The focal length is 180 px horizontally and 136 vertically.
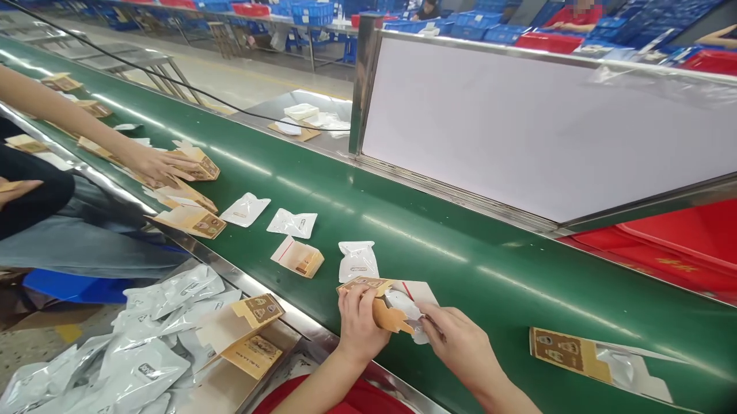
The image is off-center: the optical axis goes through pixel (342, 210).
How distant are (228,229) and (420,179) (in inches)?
27.89

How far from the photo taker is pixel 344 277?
1.533 ft

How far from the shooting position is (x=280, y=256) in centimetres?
39.1

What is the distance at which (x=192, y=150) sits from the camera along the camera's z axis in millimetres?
607

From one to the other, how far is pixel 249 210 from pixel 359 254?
0.40 metres

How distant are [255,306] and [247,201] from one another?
0.41 m

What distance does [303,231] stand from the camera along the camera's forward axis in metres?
0.54

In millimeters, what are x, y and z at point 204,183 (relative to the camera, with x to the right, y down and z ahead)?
(-550, -140, 725)

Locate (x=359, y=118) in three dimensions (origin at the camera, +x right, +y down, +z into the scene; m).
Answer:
(0.055, -0.394, 0.592)

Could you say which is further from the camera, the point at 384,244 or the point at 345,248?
the point at 384,244

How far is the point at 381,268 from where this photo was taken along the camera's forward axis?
1.693ft

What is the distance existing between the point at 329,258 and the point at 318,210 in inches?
9.37

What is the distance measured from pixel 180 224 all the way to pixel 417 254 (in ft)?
2.12

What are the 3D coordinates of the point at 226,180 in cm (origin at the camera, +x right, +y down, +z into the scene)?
(-47.7, -15.7, 74.7)

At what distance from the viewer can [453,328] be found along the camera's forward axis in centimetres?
23.5

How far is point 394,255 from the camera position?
1.785 feet

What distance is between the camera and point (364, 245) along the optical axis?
1.662ft

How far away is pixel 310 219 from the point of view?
55.7 cm

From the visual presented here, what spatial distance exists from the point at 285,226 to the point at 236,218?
0.552 feet
